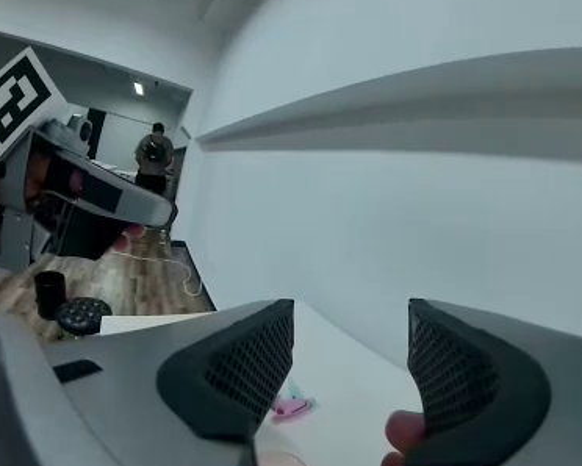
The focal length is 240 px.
For this image, determine the depth of point (174, 14). Report lengths in m. 2.35 metres
For this image, determine the depth of point (380, 365). Report lengths in m. 0.56 metres
For this image, determine the depth of point (490, 182). Report lengths in m. 0.39 metres
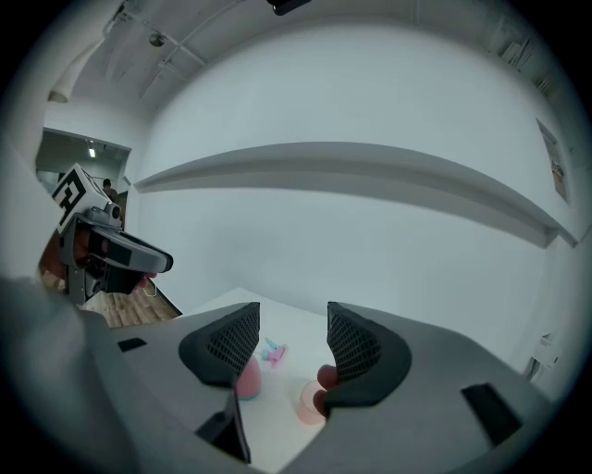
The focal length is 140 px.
For this image, determine the depth of point (331, 168). Report lengths in m. 0.61 metres
For this image, determine the depth of point (286, 204). Report lengths in m. 0.69 metres
For this image, determine the depth of point (314, 193). Report lengths in m. 0.64 metres
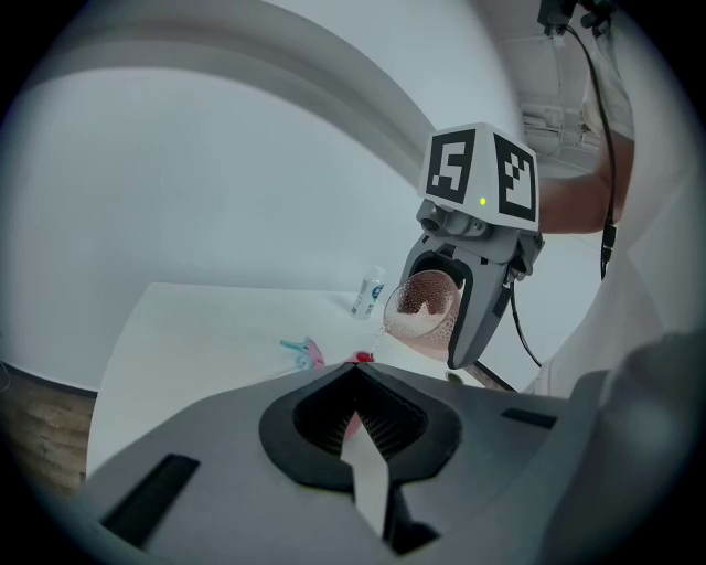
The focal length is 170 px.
For this image, determine the depth of point (259, 163). Report lengths in m. 0.37 metres
For this image, determine the depth of point (328, 355). Report lengths in m. 0.35 metres
For this image, determine the depth of point (257, 251). Report lengths in m. 0.48 metres
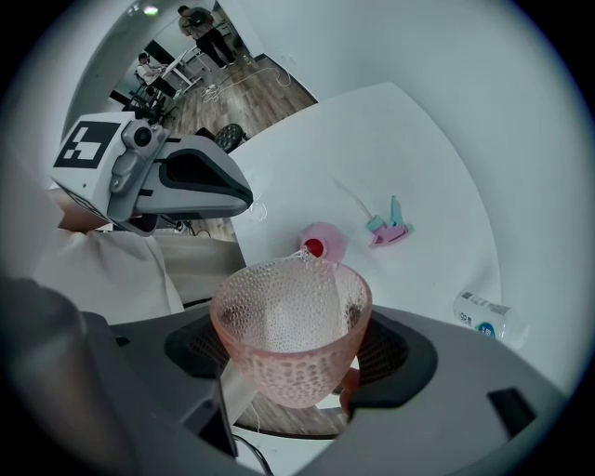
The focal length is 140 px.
For this image, determine the depth of point (306, 190). Report lengths in m. 0.30 metres
For this image, determine the depth of point (342, 308). Report lengths in m. 0.08 metres
For this image, determine the depth of point (336, 169). Report lengths in m. 0.29 metres
